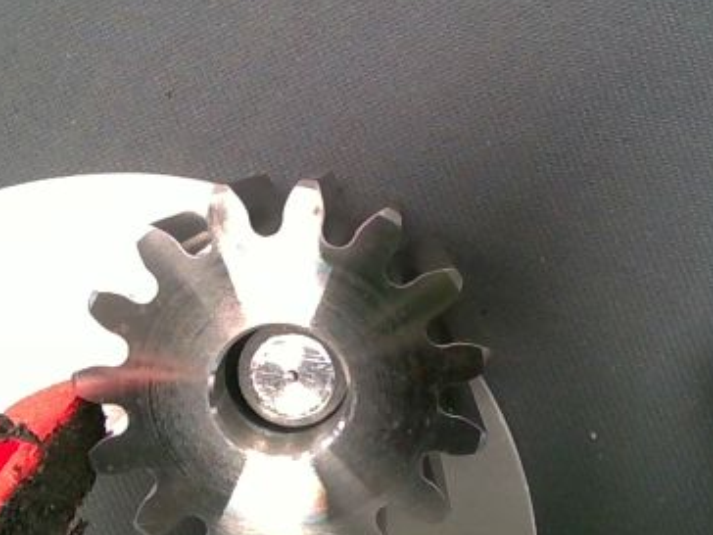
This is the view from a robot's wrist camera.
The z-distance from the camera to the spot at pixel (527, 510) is 5.2 in.
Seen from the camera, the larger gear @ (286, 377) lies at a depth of 3.6 in.
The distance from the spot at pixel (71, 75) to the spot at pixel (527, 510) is 4.2 in.
